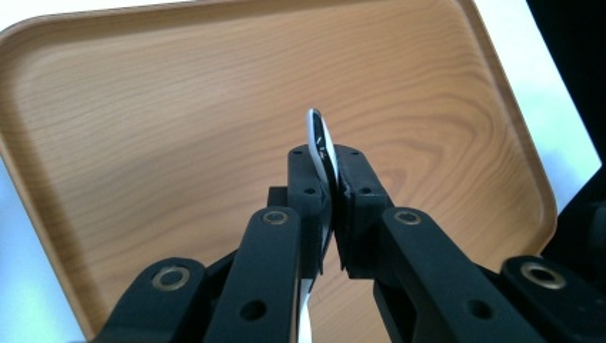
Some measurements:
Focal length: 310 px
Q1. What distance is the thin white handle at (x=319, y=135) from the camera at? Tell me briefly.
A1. Roughly 0.104 m from the viewpoint.

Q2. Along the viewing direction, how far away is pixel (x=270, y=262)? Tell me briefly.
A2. About 0.061 m from the camera.

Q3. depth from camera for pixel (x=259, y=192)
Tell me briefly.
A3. Roughly 0.174 m.

